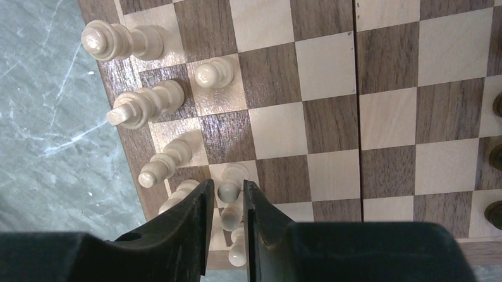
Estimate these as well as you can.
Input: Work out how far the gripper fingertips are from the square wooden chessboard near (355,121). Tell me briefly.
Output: 8 cm in a straight line.
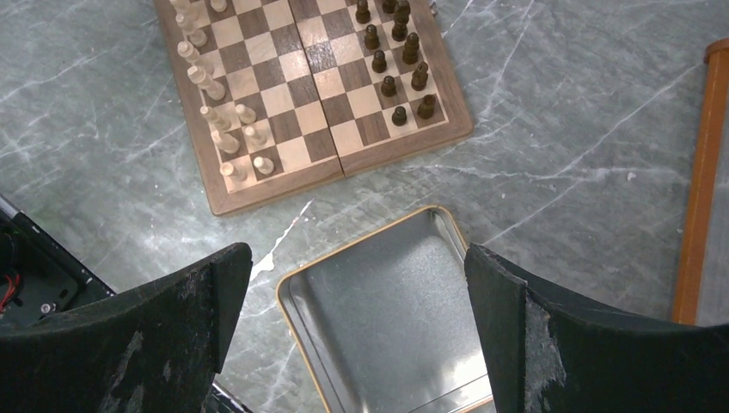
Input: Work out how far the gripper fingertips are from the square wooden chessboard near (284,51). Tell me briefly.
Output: 32 cm in a straight line.
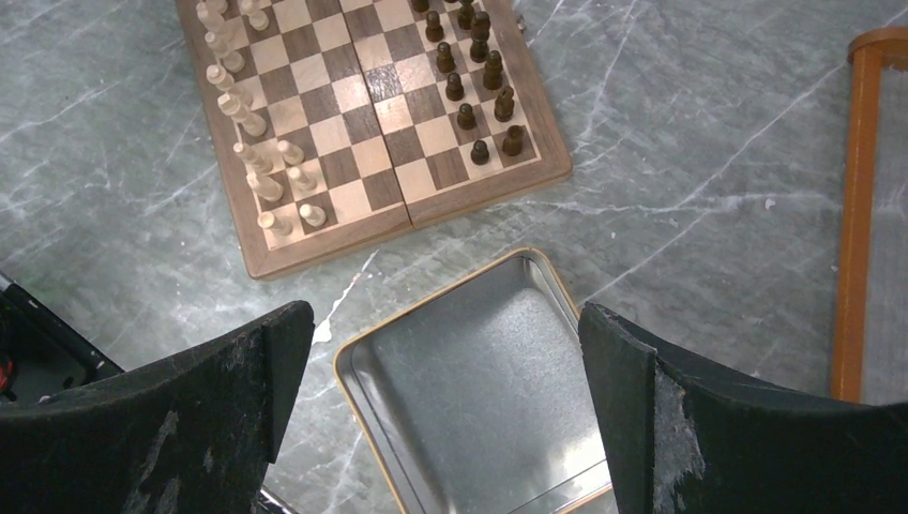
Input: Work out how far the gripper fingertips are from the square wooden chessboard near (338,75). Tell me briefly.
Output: 33 cm in a straight line.
